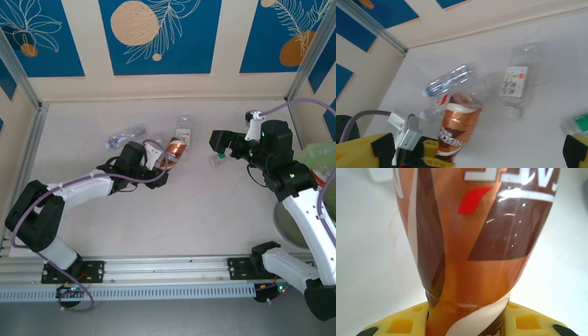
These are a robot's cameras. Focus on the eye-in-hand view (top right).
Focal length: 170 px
* **the brown-and-gold labelled plastic bottle at [459, 126] L/R of the gripper:** Left.
* **the white-labelled bottle at [516, 82] L/R of the gripper:** Right.
* **the green label at [586, 122] L/R of the gripper:** Right.
* **the green label at [586, 122] forward separation from the fingertips along the gripper's pointing direction:** 169 millimetres.
* **camera range to the white-labelled bottle at [516, 82]:** 413 millimetres.
* **approach-axis distance from fingertips to the brown-and-gold labelled plastic bottle at [459, 126]:** 145 millimetres.
